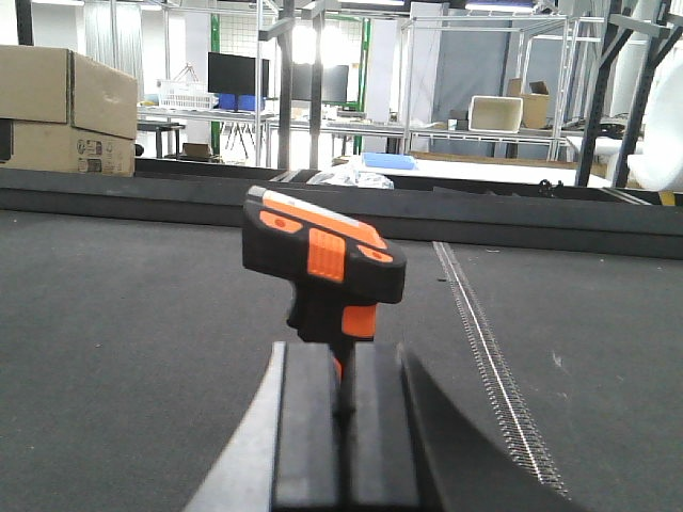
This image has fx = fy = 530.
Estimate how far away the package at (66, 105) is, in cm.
94.1
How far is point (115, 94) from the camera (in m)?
1.091
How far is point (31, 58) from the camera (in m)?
0.923
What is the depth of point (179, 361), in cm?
47.3
